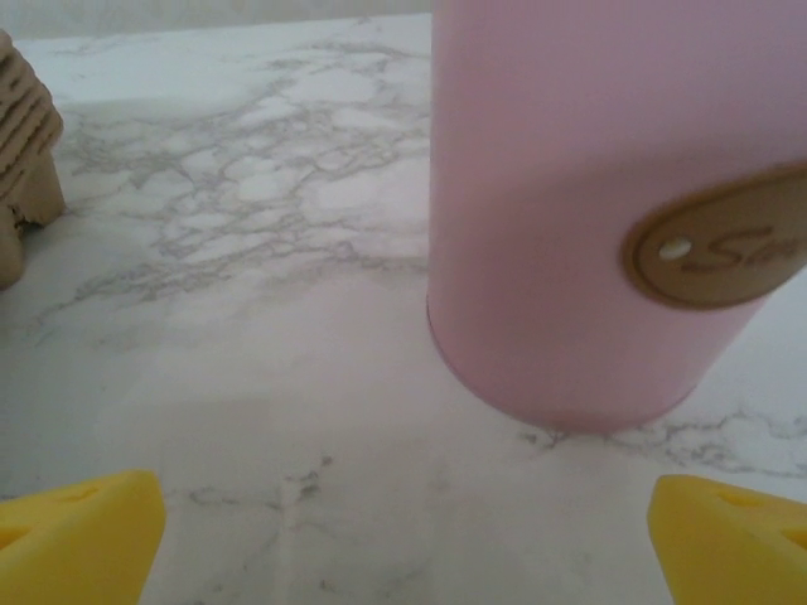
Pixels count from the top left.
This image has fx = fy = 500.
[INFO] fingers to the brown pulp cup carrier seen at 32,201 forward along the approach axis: 15 cm.
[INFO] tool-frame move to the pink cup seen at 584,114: Right by 3 cm, then up by 7 cm, then forward by 2 cm.
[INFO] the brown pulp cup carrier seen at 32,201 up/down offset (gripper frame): Up by 2 cm.
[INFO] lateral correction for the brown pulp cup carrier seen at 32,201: Left.
